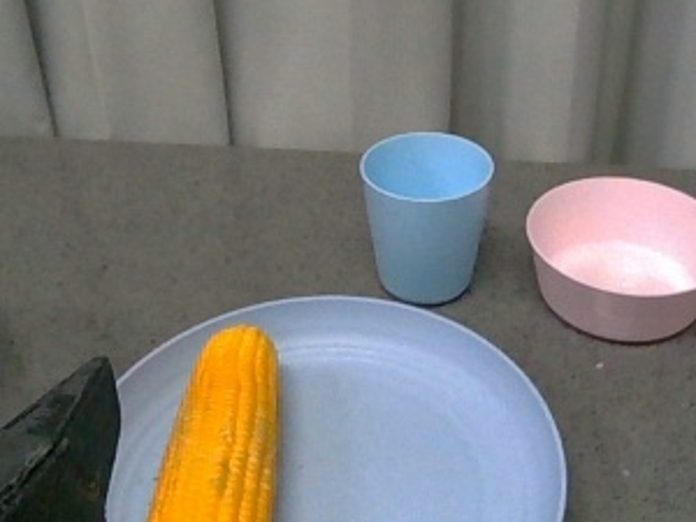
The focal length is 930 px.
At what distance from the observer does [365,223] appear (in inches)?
25.25

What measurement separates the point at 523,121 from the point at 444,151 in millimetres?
157

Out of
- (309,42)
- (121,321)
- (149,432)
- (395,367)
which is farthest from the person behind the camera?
(309,42)

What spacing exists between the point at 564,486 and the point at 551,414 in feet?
0.284

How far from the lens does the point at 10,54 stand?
28.04 inches

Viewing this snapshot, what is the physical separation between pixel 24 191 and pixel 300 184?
0.665 ft

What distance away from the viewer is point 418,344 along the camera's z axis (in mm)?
508

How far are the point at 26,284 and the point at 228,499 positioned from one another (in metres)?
0.273

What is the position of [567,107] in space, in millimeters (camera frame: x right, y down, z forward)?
(165, -116, 682)

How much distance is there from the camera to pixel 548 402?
19.50 inches

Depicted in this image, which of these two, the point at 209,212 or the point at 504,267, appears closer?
the point at 504,267

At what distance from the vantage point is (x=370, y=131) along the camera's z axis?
27.93 inches

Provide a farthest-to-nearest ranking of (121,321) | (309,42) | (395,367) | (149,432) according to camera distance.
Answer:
(309,42) → (121,321) → (395,367) → (149,432)

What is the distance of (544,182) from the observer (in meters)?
0.686

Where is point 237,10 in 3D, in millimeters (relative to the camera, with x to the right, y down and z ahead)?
(-82, -187, 680)

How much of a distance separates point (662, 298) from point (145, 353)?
29.2 centimetres

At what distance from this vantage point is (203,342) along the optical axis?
0.502m

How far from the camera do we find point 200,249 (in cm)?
62.2

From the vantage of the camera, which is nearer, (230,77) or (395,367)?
(395,367)

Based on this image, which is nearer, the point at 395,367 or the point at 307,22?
the point at 395,367

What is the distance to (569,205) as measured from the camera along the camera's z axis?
1.926 ft

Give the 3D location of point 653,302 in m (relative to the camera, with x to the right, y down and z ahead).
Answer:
(0.167, 0.023, 0.502)
